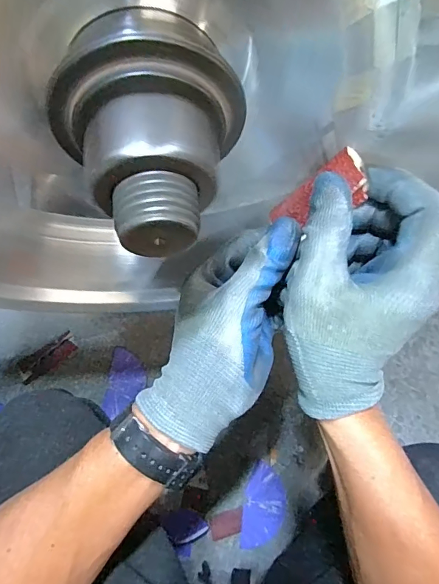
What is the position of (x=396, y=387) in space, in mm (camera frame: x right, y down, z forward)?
(344, 185, 831)

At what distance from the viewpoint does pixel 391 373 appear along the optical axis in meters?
0.84

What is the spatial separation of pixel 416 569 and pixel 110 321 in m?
0.69

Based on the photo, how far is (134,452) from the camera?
27.1 cm

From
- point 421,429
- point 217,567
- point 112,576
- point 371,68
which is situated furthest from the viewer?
point 421,429

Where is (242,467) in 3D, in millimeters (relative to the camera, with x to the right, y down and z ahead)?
(41, 318, 772)

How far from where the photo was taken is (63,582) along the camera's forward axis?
10.88 inches

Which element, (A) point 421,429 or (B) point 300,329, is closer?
(B) point 300,329

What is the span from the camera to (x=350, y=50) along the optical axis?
47.6 centimetres

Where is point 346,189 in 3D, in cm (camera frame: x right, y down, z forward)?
(7.6, -6.1, 25.4)

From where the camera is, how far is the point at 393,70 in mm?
503

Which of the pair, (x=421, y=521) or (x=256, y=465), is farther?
(x=256, y=465)

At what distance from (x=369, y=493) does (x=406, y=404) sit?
2.030 feet

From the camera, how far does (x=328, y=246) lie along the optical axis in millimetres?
247

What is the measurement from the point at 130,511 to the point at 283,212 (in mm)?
229

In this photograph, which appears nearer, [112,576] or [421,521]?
[421,521]

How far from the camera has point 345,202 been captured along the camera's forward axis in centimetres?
25.0

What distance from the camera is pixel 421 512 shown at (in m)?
0.27

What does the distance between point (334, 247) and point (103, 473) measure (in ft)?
0.67

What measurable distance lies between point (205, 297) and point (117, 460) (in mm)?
121

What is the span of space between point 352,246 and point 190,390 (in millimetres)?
142

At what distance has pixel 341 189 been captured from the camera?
25.3 cm

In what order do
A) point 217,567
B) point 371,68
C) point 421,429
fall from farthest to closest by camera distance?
point 421,429, point 217,567, point 371,68
